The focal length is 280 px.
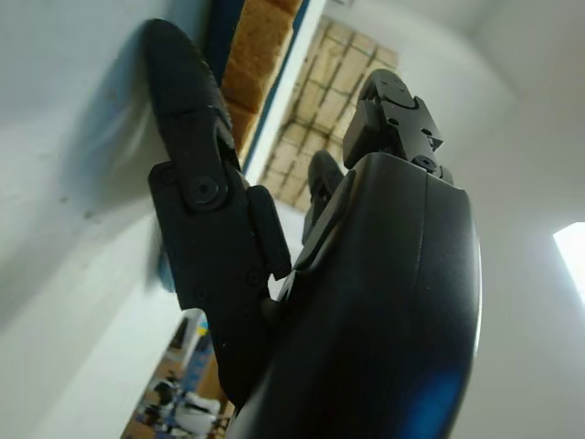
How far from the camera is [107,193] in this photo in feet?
0.32

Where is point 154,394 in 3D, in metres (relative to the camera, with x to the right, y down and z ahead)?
(-0.740, 1.015, 1.558)

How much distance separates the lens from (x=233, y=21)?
10.6cm

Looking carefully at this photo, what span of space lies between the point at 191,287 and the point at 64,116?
52mm

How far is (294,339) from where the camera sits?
0.06 metres

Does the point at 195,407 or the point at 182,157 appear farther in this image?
the point at 195,407

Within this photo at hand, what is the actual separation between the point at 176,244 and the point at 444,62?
3684 millimetres

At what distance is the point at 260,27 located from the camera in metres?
0.10

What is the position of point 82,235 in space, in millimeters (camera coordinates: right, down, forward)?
(-70, 7, 95)

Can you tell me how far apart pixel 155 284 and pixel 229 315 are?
0.555ft

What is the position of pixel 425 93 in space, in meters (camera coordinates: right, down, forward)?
(1.555, -1.356, 3.036)

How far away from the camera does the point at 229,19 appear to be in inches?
4.17

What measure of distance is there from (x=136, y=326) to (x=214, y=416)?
74.12 inches

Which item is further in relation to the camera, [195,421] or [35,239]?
[195,421]

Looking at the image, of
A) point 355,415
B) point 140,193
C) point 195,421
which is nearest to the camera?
point 355,415

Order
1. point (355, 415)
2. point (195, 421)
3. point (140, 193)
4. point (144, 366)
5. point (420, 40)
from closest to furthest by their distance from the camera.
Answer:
point (355, 415) < point (140, 193) < point (144, 366) < point (195, 421) < point (420, 40)

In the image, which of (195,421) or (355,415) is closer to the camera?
(355,415)

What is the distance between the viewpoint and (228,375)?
0.07 m

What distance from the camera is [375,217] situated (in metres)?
0.07

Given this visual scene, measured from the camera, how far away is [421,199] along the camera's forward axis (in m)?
0.07

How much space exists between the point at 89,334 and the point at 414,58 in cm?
358.2

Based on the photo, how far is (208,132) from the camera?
0.255 feet

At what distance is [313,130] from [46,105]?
338.9 cm
